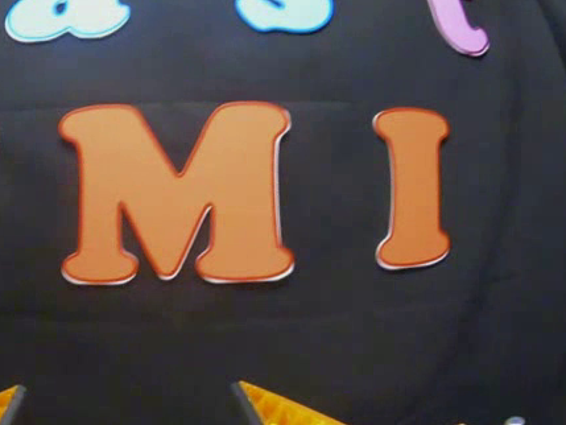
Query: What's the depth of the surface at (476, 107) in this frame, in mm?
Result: About 779 millimetres.
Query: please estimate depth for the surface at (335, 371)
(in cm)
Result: About 73.7 centimetres.
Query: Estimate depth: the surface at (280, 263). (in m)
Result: About 0.697 metres.
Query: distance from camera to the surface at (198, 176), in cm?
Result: About 66.3 centimetres.
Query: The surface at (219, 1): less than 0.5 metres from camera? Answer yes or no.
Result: No.
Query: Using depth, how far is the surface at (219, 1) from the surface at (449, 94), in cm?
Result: About 46.4 centimetres.
